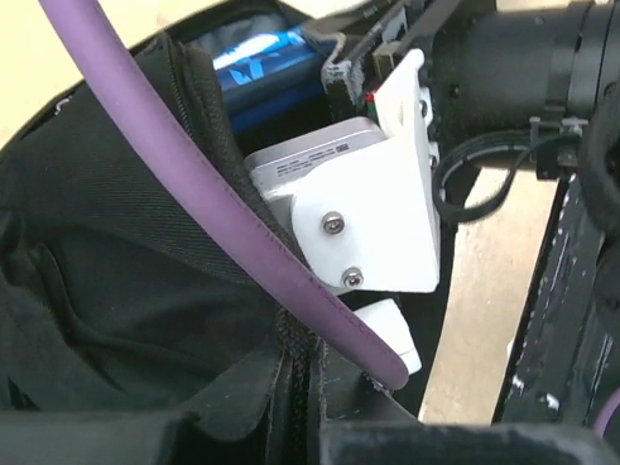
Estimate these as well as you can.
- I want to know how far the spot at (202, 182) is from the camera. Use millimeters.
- 91 millimeters
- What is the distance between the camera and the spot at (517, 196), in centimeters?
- 37 centimeters
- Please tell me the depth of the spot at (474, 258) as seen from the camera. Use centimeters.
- 37 centimeters
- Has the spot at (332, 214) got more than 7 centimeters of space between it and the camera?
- yes
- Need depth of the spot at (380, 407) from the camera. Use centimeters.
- 8 centimeters
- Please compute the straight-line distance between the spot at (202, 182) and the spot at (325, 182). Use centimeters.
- 4 centimeters
